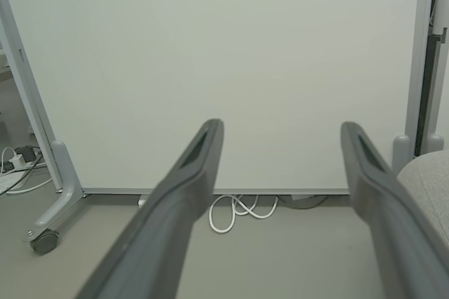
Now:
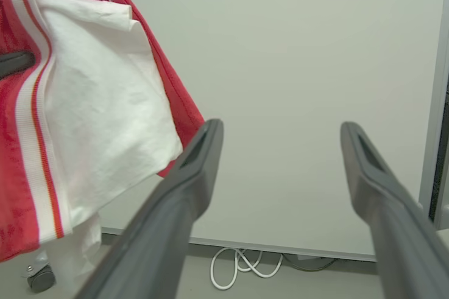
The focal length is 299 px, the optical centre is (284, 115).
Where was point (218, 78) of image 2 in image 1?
[192, 24]
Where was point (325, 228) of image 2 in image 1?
[316, 167]
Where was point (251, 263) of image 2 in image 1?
[248, 207]
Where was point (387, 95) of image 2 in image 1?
[370, 27]
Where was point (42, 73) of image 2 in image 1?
moved
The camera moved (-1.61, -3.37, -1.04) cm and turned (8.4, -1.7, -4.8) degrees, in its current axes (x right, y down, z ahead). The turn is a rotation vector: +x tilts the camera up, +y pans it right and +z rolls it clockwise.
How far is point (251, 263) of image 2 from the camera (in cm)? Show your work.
Same point in image 1: (248, 207)
Lens distortion: small
Without the rotation = (248, 207) rotated by (-8.4, 1.7, 4.8) degrees = (245, 254)
Shift in y = 254 - 263 = -9 px, too small to triangulate
Depth ≈ 86.3 cm
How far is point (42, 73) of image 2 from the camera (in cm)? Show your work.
Same point in image 1: it moved, so can't triangulate
Depth ≈ 16.4 cm
